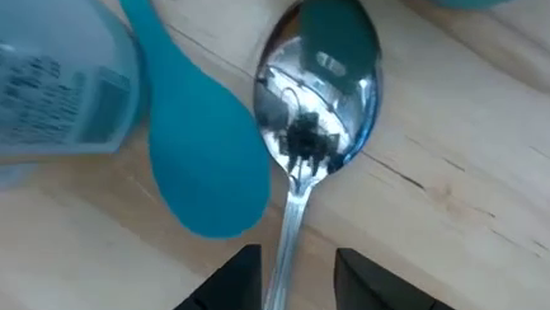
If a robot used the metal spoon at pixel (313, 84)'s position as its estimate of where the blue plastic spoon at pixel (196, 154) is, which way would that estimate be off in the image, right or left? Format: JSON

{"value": "right"}

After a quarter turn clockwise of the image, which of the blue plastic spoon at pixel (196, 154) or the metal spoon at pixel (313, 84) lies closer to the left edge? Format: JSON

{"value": "the blue plastic spoon"}

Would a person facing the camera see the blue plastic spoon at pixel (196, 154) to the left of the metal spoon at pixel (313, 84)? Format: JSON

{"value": "no"}

